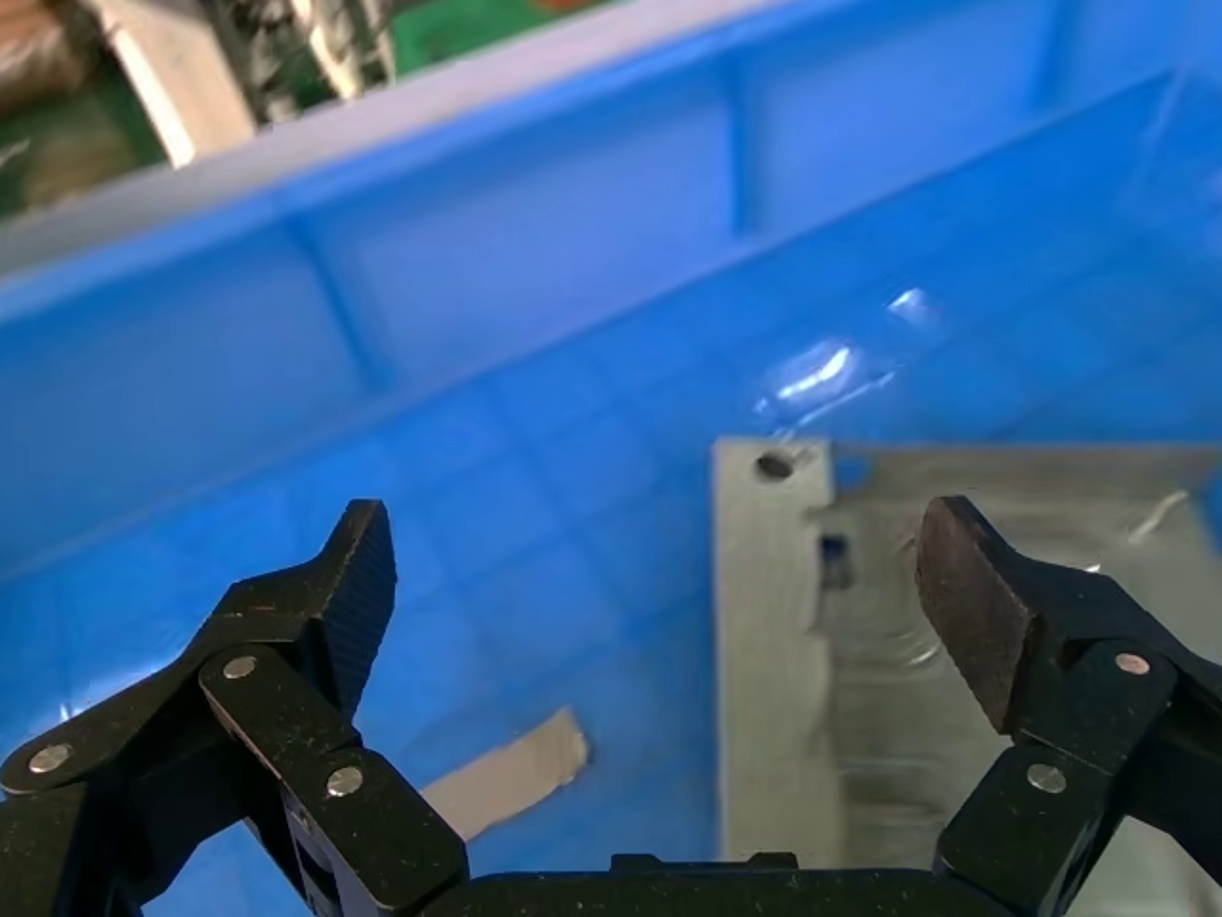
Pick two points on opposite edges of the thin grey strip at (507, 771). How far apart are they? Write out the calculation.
Physical size ≈ 1.8 cm
Edges: (494, 748), (529, 809)
Apparent size = sqrt((529 - 494)^2 + (809 - 748)^2) = 70 px
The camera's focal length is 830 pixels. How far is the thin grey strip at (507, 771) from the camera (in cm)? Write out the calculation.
Depth = focal length * physical size / apparent size = 830 * 1.8 / 70 = 21.3 cm
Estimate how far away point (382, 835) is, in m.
0.080
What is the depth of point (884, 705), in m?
0.207
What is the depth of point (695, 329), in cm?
30.5
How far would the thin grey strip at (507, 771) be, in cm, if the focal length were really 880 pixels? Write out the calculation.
Depth = focal length * physical size / apparent size = 880 * 1.8 / 70 = 22.6 cm
